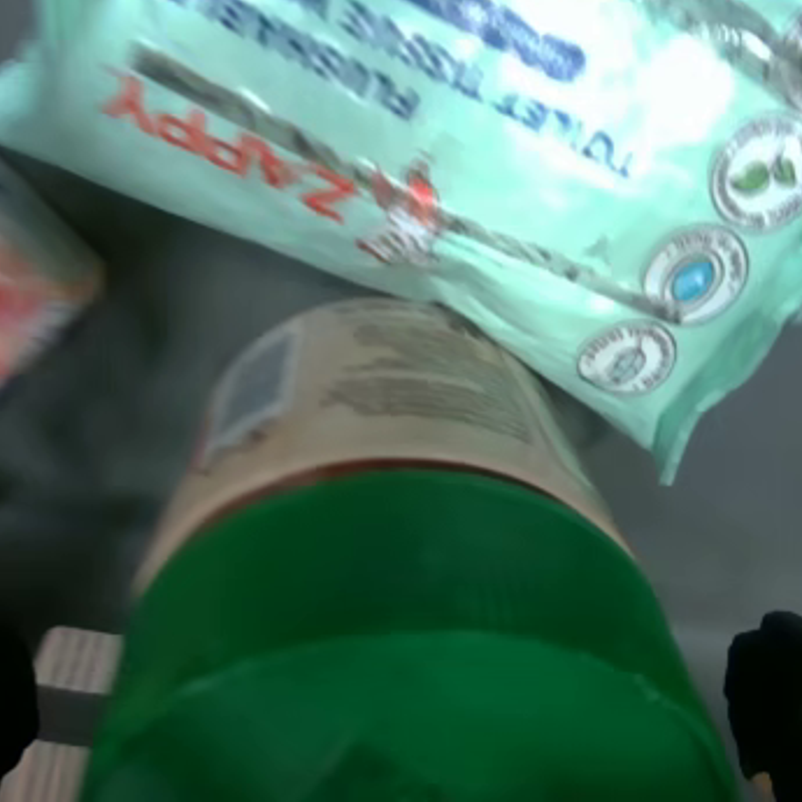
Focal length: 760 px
What depth direction, closer to the camera or farther from it, takes the ribbed green lid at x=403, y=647 to the mint-green tissue pack?
Farther

Seen from the wrist camera, is moving the ribbed green lid toward the mint-green tissue pack a move to the right or to the left?
Right

Toward the mint-green tissue pack, does the ribbed green lid need to move up or down in the image?
Up

